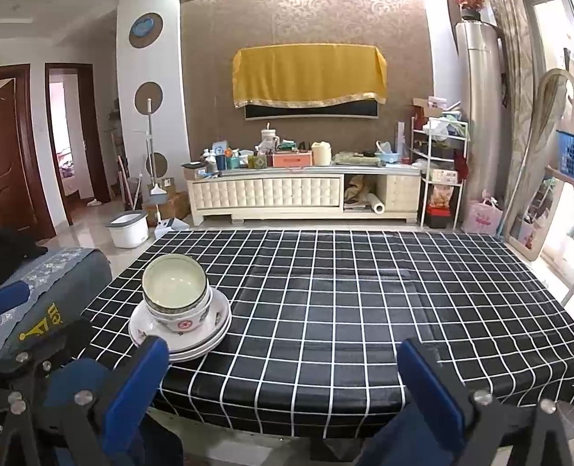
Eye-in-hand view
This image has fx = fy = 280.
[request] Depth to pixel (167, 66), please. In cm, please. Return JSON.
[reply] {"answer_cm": 184.8}
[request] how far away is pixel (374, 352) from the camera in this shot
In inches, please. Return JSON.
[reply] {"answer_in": 14.6}
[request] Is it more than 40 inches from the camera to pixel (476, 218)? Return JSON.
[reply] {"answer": true}
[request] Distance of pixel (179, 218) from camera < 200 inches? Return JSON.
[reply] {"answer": true}
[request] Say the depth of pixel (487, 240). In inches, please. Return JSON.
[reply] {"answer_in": 27.7}
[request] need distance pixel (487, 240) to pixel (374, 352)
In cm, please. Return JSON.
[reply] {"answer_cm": 62.9}
